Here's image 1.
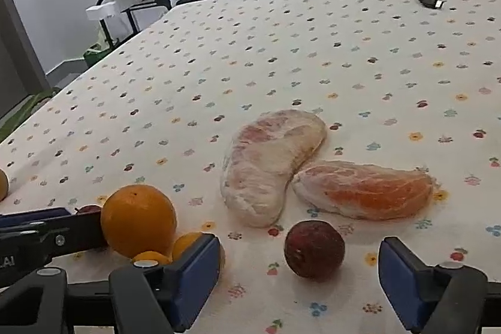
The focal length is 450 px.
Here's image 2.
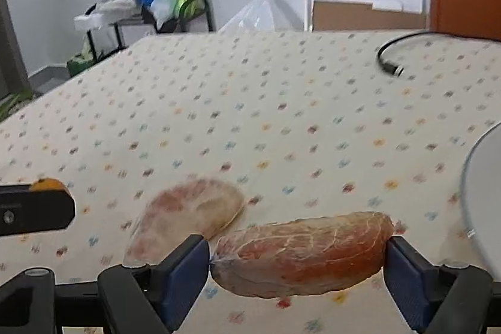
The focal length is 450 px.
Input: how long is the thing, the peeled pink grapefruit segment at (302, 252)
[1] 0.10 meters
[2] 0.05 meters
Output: [2]
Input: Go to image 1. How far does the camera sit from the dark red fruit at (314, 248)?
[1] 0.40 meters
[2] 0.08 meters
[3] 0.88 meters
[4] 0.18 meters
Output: [4]
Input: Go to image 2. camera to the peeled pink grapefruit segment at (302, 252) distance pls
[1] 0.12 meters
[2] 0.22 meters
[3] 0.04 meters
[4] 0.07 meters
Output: [1]
